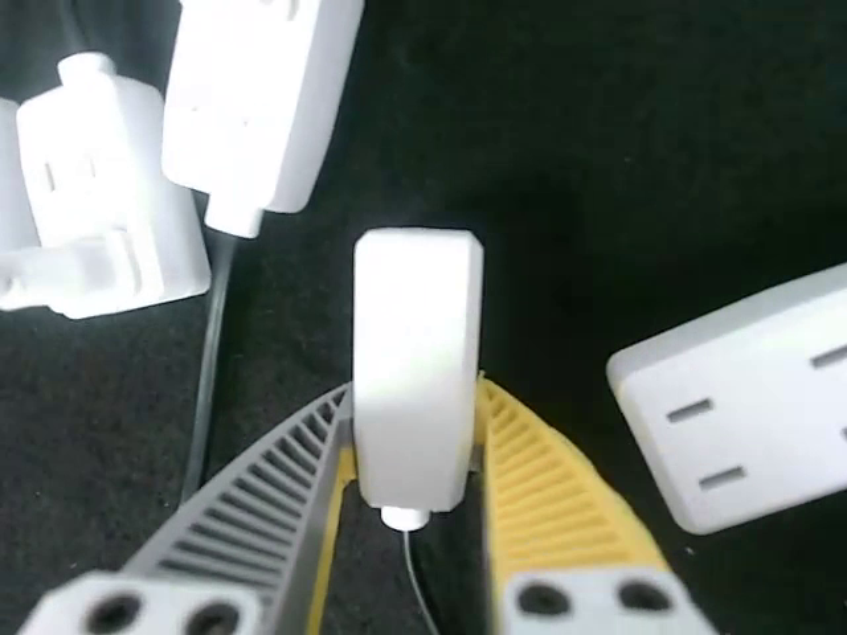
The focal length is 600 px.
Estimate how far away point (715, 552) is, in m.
0.11
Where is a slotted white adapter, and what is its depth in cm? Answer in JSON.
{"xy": [99, 199], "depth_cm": 12.4}
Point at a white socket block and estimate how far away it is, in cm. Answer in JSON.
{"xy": [741, 398], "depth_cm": 9.0}
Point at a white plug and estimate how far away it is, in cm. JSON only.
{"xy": [417, 332], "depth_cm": 10.3}
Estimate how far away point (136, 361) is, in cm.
14.5
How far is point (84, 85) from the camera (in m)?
0.12
